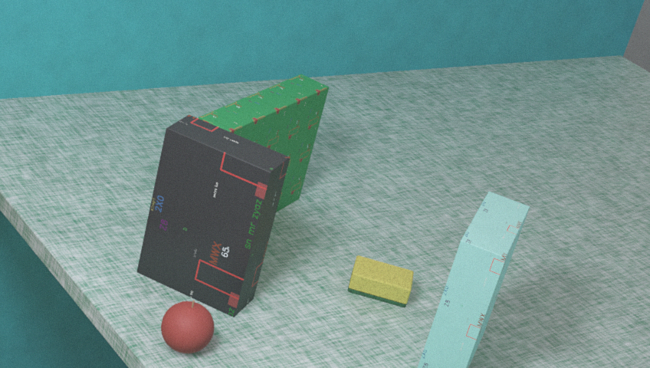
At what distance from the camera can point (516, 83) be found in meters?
2.78

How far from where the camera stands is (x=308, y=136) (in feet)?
6.46

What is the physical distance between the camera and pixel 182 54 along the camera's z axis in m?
2.29

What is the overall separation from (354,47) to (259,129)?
0.79 meters

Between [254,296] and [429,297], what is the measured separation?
287 millimetres

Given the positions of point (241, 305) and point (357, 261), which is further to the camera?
point (357, 261)

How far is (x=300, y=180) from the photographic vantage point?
6.621 feet

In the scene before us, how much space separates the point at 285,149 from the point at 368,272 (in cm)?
23.8

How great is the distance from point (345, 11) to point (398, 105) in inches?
8.48

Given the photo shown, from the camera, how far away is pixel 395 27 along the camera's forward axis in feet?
8.51

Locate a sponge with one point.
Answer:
(381, 281)

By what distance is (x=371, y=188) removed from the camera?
2147mm

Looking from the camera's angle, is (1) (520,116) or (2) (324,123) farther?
(1) (520,116)

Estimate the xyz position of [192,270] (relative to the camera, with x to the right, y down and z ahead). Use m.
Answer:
(-0.182, 0.118, 1.703)

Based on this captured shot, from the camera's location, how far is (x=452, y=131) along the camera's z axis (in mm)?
2453

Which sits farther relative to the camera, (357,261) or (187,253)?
(357,261)

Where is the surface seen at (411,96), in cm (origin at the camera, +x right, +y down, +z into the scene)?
(17.7, -17.9, 255.8)

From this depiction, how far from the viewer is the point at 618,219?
2281mm
